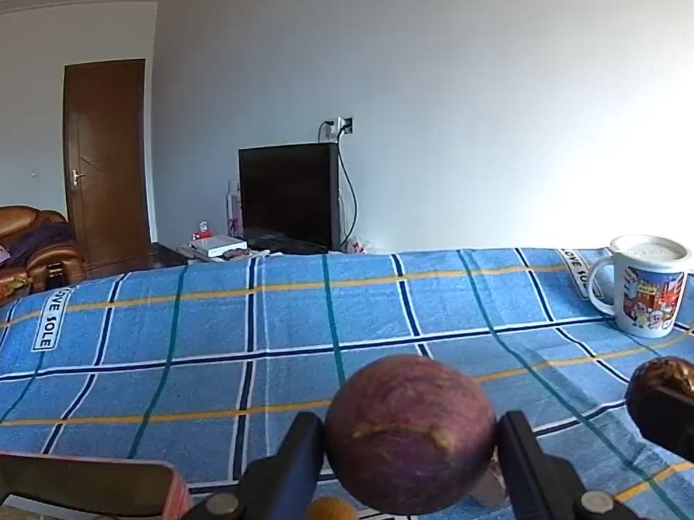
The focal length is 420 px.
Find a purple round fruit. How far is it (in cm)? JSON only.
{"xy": [408, 426], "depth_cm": 10.0}
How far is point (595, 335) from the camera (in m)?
0.421
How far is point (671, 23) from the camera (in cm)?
77.2
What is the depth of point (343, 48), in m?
1.543
